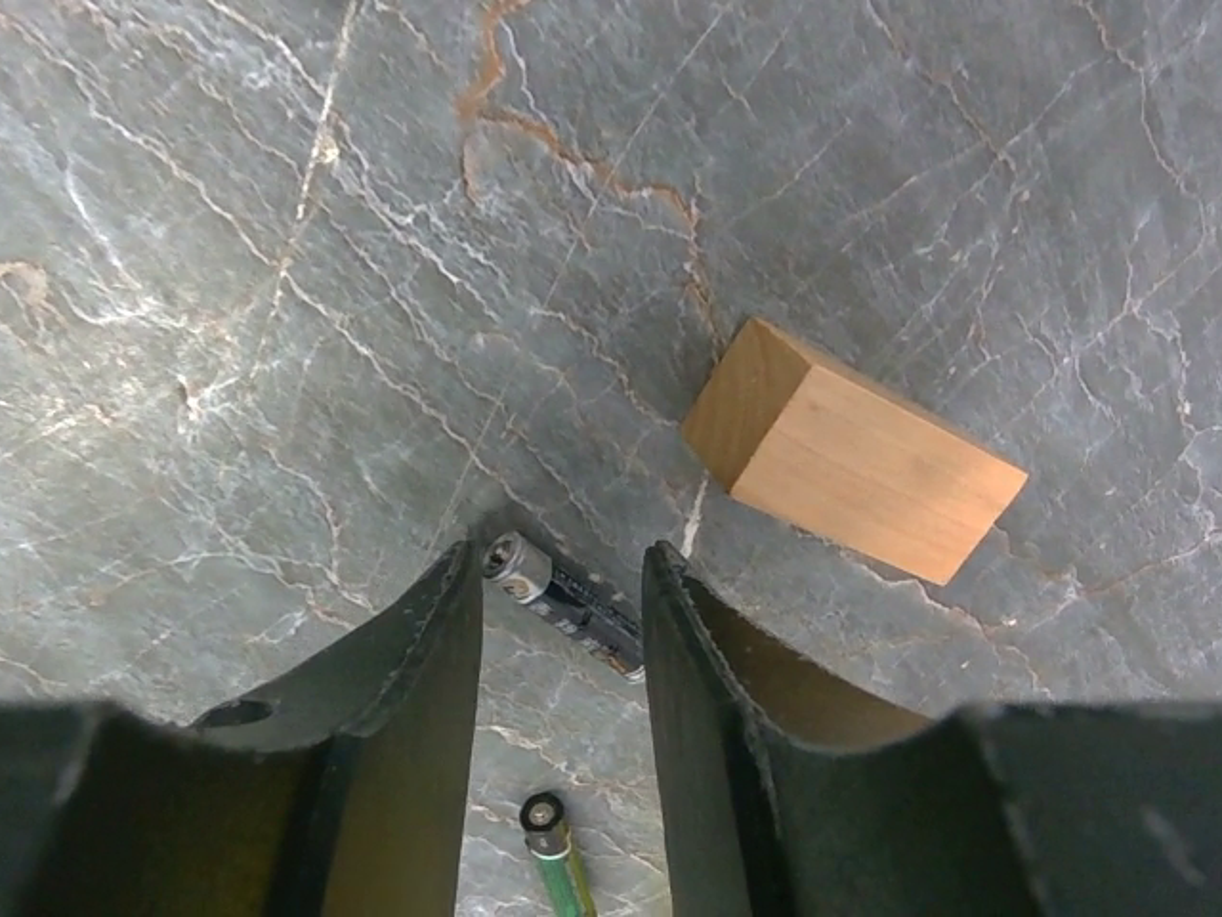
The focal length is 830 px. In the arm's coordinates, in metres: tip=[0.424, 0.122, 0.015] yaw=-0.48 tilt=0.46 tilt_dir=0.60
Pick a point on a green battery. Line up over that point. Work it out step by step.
Green battery: pixel (543, 822)
Spot straight below the gripper: (555, 537)
Error right in the picture: about -0.004 m
Error up in the picture: about -0.073 m
Picture right, in the arm's axes = (cos(yaw), sin(yaw)) = (cos(-0.48), sin(-0.48)) = (0.887, -0.462)
Picture up, in the arm's axes = (-sin(yaw), cos(yaw)) = (0.462, 0.887)
Move = error right * picture right + error up * picture up = -0.004 * (0.887, -0.462) + (-0.073) * (0.462, 0.887) = (-0.037, -0.063) m
Target = tip + move = (0.424, 0.122) + (-0.037, -0.063) = (0.387, 0.059) m
Distance to move = sqrt((-0.037)^2 + (-0.063)^2) = 0.073 m
Lined up before moving (within 0.02 m)? 0.073 >= 0.02, so no
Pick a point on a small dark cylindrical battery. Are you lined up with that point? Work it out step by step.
Small dark cylindrical battery: pixel (531, 577)
Spot straight below the gripper: (555, 537)
Error right in the picture: about -0.005 m
Error up in the picture: about -0.003 m
Picture right, in the arm's axes = (cos(yaw), sin(yaw)) = (cos(-0.48), sin(-0.48)) = (0.887, -0.462)
Picture up, in the arm's axes = (-sin(yaw), cos(yaw)) = (0.462, 0.887)
Move = error right * picture right + error up * picture up = -0.005 * (0.887, -0.462) + (-0.003) * (0.462, 0.887) = (-0.006, 0.000) m
Target = tip + move = (0.424, 0.122) + (-0.006, 0.000) = (0.418, 0.122) m
Distance to move = sqrt((-0.006)^2 + 0.000^2) = 0.006 m
Lined up (within 0.02 m)? 0.006 < 0.02, so yes
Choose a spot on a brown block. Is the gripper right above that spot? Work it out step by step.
Brown block: pixel (820, 447)
Spot straight below the gripper: (555, 537)
Error right in the picture: about 0.037 m
Error up in the picture: about 0.027 m
Picture right, in the arm's axes = (cos(yaw), sin(yaw)) = (cos(-0.48), sin(-0.48)) = (0.887, -0.462)
Picture up, in the arm's axes = (-sin(yaw), cos(yaw)) = (0.462, 0.887)
Move = error right * picture right + error up * picture up = 0.037 * (0.887, -0.462) + 0.027 * (0.462, 0.887) = (0.045, 0.007) m
Target = tip + move = (0.424, 0.122) + (0.045, 0.007) = (0.469, 0.129) m
Distance to move = sqrt(0.045^2 + 0.007^2) = 0.046 m
Lined up (within 0.02 m)? 0.046 >= 0.02, so no
